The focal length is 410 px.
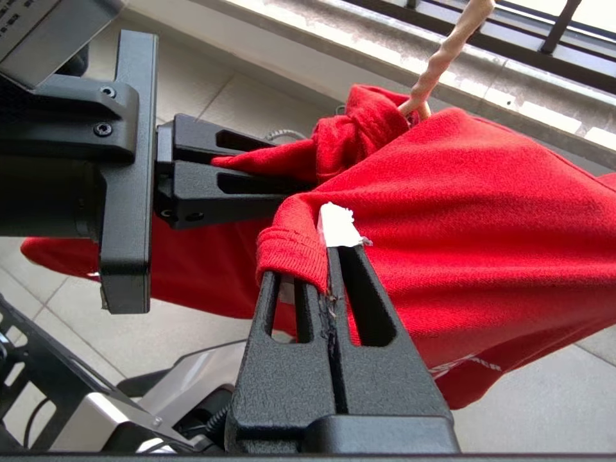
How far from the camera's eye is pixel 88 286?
1049 mm

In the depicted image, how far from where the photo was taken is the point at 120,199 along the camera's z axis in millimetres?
142

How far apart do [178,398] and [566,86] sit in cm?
87.6

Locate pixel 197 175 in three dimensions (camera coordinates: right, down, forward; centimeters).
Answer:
(-4.7, -2.4, 17.4)

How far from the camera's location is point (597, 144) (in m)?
0.738

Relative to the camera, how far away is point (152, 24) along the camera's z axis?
1.326 m

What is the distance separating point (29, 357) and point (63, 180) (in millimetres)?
441

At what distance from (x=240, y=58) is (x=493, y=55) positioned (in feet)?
2.191

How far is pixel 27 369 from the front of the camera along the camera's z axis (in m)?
0.471

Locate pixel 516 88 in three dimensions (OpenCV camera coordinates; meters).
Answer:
(0.384, -0.264, 0.796)

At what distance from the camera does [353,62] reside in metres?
0.904

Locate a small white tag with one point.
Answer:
(339,226)

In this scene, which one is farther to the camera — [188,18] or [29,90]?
[188,18]

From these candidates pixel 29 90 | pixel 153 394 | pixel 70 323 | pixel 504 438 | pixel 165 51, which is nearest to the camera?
pixel 29 90

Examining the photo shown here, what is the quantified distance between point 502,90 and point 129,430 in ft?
2.669

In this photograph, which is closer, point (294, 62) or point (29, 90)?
point (29, 90)

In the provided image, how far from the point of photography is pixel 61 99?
0.138m

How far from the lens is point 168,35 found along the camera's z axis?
1322 millimetres
